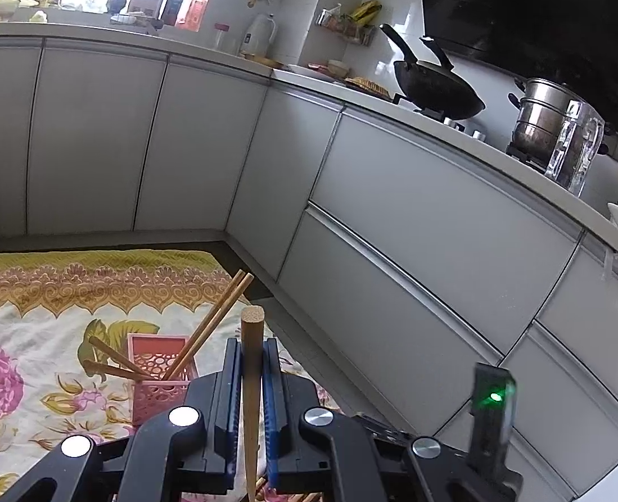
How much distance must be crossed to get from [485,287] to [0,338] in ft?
3.008

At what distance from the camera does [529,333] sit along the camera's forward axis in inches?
24.81

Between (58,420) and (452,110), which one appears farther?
(452,110)

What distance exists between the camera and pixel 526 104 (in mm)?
784

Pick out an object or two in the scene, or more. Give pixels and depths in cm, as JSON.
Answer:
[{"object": "chopstick", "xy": [253, 375], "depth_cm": 11.9}]

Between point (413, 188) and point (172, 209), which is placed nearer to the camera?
point (413, 188)

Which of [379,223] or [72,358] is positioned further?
[379,223]

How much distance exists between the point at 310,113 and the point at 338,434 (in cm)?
110.2

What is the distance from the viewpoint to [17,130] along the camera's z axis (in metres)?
0.691

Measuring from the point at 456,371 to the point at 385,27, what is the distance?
2.918 feet

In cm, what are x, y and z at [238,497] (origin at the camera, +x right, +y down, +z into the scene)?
(-7.1, 28.9, 32.7)

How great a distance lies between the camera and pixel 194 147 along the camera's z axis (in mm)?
1146

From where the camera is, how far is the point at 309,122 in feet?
3.516

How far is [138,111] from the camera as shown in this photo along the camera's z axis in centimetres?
93.9

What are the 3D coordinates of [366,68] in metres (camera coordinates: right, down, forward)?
(0.310, -0.882, 1.516)

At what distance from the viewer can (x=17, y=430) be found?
0.839 feet

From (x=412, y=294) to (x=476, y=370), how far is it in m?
0.633

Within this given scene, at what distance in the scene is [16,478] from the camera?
0.208 m
